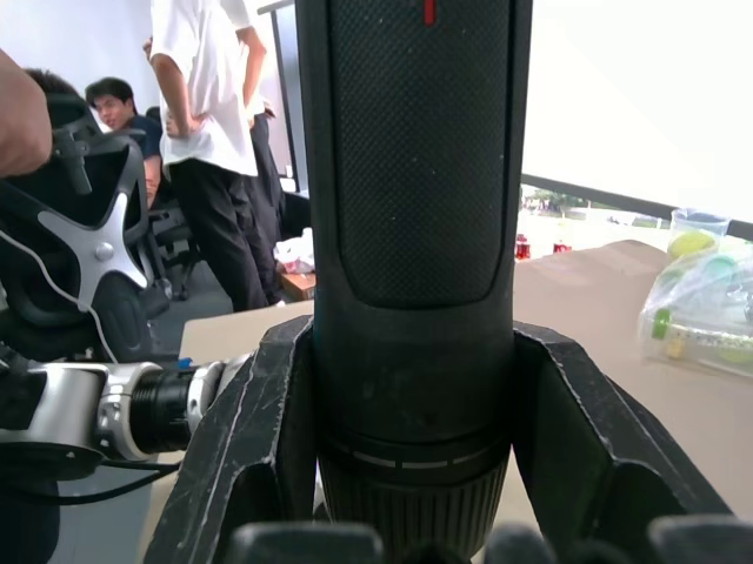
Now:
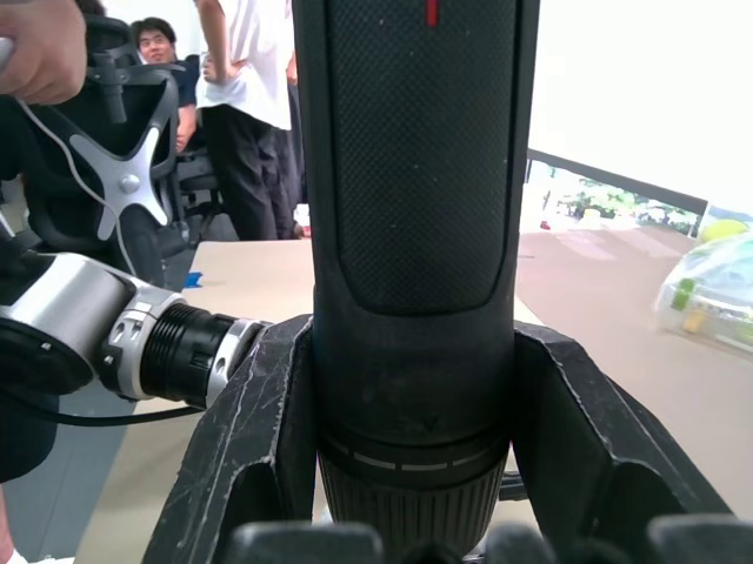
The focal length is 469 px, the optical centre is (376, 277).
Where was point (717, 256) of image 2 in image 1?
[688, 278]
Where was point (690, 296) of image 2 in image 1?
[667, 324]
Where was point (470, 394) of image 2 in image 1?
on the gripper
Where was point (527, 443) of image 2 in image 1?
on the gripper
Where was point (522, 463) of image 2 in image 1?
on the gripper
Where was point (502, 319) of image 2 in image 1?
on the gripper
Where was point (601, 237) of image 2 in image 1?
[577, 261]
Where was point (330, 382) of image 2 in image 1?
on the gripper
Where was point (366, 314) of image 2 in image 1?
on the gripper
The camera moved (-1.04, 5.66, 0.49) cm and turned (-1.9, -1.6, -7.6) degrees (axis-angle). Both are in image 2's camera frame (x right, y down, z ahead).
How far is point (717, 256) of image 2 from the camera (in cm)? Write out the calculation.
In image 1: (688, 278)
Lens distortion: small
With the camera's turn undone = (688, 278) rotated by (1.9, 1.6, 7.6) degrees = (705, 305)
Disparity in y = 305 - 256 = 49 px
Pixels from centre = 305 - 277 = 28 px
Depth = (focal length * move down - pixels from centre * move ahead) / disparity = (469 * 5.66 - 28 * 0.49) / 49 = (2654.54 - 13.72) / 49 = 2640.82 / 49 = 53.9 cm
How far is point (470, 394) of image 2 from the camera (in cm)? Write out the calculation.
In image 1: it moves with the camera, so can't triangulate
Depth ~ 7.3 cm
